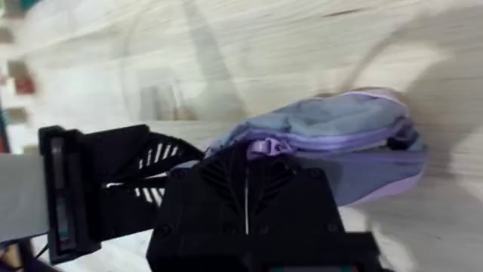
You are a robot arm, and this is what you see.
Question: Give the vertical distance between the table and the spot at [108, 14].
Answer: 0.0 inches

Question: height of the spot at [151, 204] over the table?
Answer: 4.5 inches

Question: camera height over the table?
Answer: 10.0 inches

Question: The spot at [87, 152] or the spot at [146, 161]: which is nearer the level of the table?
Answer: the spot at [146, 161]

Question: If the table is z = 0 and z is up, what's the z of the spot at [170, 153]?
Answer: 3.3 inches

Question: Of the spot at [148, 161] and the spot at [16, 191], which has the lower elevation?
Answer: the spot at [148, 161]

